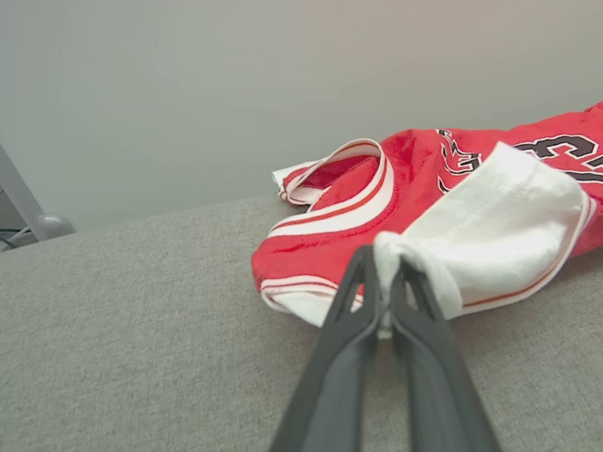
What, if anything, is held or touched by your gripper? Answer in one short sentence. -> My gripper is pinching a fold of white fabric on the garment.
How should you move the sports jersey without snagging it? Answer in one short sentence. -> Keep a gentle but firm pinch on the cloth and lift it slowly so it doesn't slip or snag.
the point at 291,232 or the pale wall at pixel 332,47 nearer to camera -> the point at 291,232
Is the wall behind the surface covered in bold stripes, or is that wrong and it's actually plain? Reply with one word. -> Plain
